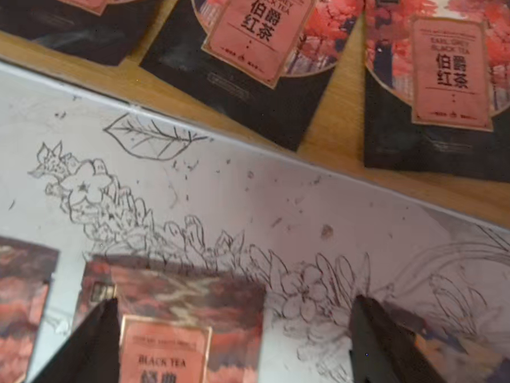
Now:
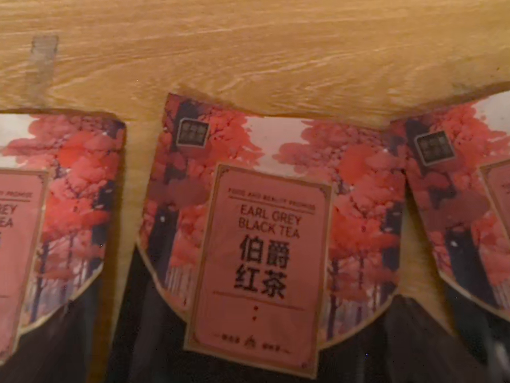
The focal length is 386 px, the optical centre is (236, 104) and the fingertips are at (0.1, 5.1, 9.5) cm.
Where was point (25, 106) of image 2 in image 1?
out of view
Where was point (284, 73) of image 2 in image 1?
out of view
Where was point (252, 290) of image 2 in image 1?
[251, 31]
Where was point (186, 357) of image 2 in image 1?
[200, 53]
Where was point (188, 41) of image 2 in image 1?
out of view
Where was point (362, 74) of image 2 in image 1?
out of view
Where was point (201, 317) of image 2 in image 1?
[216, 34]
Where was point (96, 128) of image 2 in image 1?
out of view
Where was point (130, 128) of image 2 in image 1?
out of view
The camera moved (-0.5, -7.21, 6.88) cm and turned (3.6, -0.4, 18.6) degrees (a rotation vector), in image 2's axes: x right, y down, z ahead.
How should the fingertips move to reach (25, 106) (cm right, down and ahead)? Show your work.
Same point in image 1: out of view, so can't triangulate
Depth ~ 13.7 cm
Right of the camera = (x - centre x) * depth / focal length = (25 - 236) * 13.7 / 386 = -7.5 cm
Down from the camera = (y - centre y) * depth / focal length = (106 - 104) * 13.7 / 386 = 0.1 cm
From the fingertips = (right, down, depth) - fingertips = (-7.5, 0.1, 13.7) - (0.1, 5.1, 9.5) = (-7.6, -5.0, 4.2) cm
Between the fingers? no
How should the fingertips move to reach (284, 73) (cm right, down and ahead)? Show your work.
Same point in image 1: out of view, so can't triangulate
Depth ~ 13.8 cm
Right of the camera = (x - centre x) * depth / focal length = (284 - 236) * 13.8 / 386 = 1.7 cm
Down from the camera = (y - centre y) * depth / focal length = (73 - 104) * 13.8 / 386 = -1.1 cm
From the fingertips = (right, down, depth) - fingertips = (1.7, -1.1, 13.8) - (0.1, 5.1, 9.5) = (1.6, -6.2, 4.3) cm
Between the fingers? no
